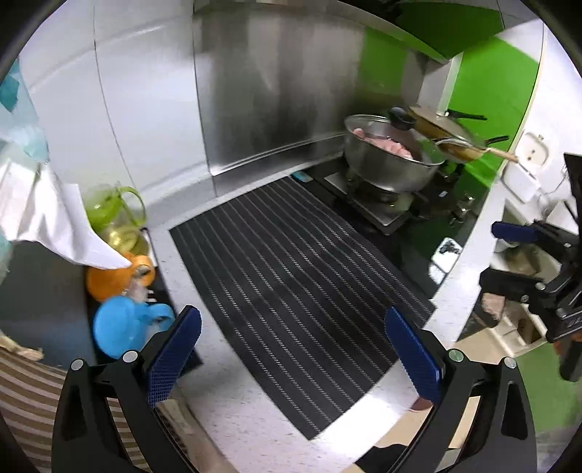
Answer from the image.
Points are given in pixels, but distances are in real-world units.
Distance, the spot at (268, 218) to the spot at (288, 229)? A rough figure will do. Reply in plain English.
In the real scene, the spot at (268, 218) and the spot at (288, 229) are separated by 2 inches, point to point.

Distance, the spot at (272, 289) to the spot at (387, 401)? A rough figure will do. Reply in plain English.
In the real scene, the spot at (272, 289) and the spot at (387, 401) are separated by 10 inches, point to point.

Distance, the spot at (288, 203) to the spot at (267, 238)? A rough figure will do. Reply in plain English.
In the real scene, the spot at (288, 203) and the spot at (267, 238) are separated by 4 inches, point to point.

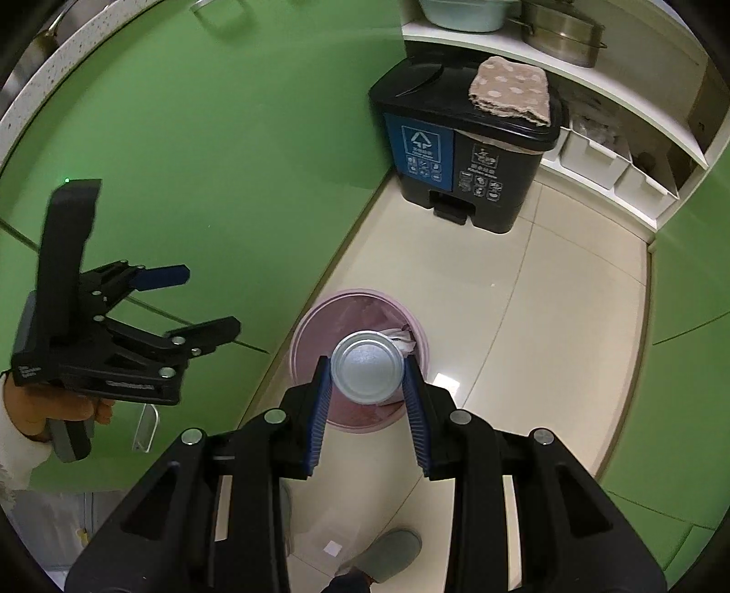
Distance, the spot at (320, 270) to the spot at (319, 482)? A rough figure will do. Reply in plain English.
In the real scene, the spot at (320, 270) and the spot at (319, 482) are separated by 21 inches, point to point.

Distance, the spot at (464, 226) to the spot at (426, 519)? A rough figure will do. Reply in plain English.
In the real scene, the spot at (464, 226) and the spot at (426, 519) are separated by 31 inches, point to point.

Distance, the spot at (390, 61) to the spot at (305, 434)? A rough figure will do. Reply in plain English.
In the real scene, the spot at (390, 61) and the spot at (305, 434) are separated by 30 inches, point to point.

